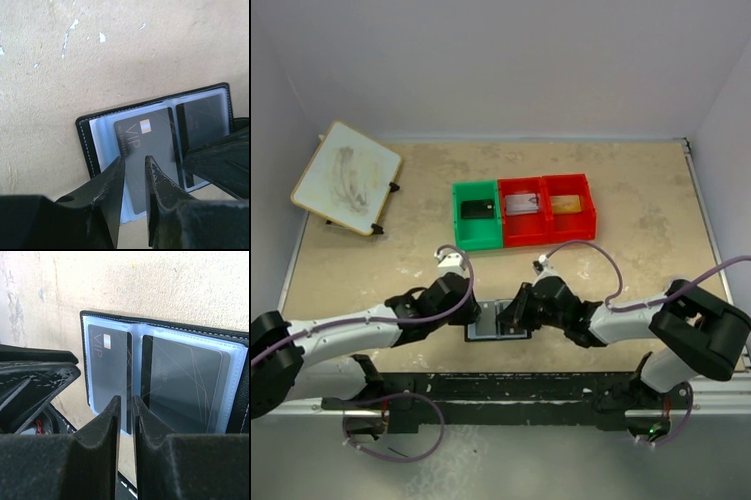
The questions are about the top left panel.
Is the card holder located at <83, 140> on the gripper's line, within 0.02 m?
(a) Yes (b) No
b
